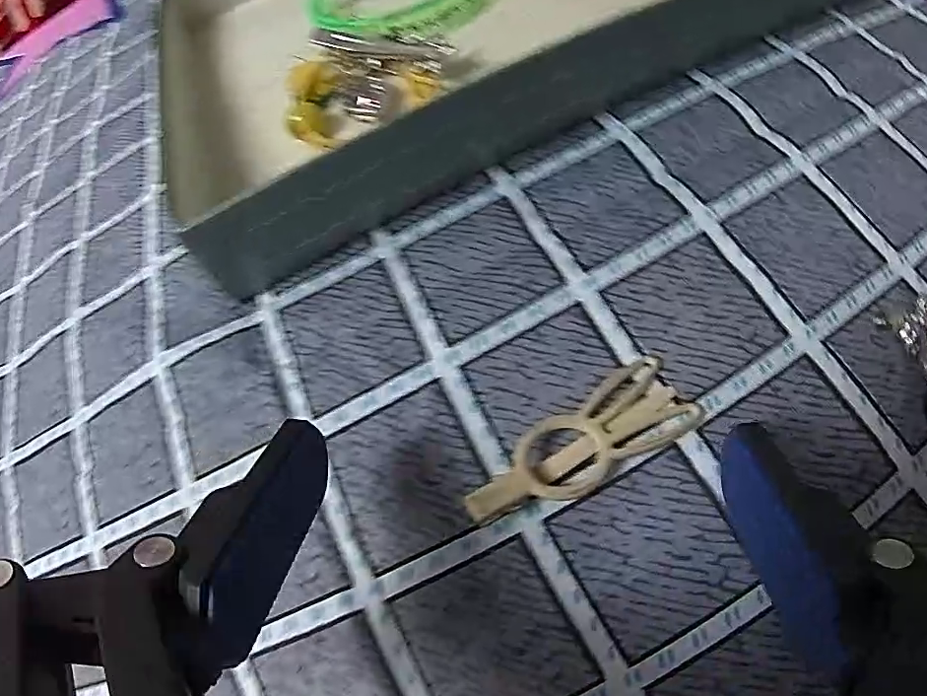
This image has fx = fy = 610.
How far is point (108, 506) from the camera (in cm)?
13.5
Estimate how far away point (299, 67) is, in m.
0.21
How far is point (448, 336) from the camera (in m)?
0.15
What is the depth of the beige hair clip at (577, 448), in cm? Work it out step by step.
Physical span: about 1.9 cm
Endpoints: (555, 414), (601, 484)
Span in pixels = sqrt((601 - 555)^2 + (484 - 414)^2) = 84 px
Distance = focal length * physical span / span in pixels = 610 * 1.9 / 84 = 13.8 cm
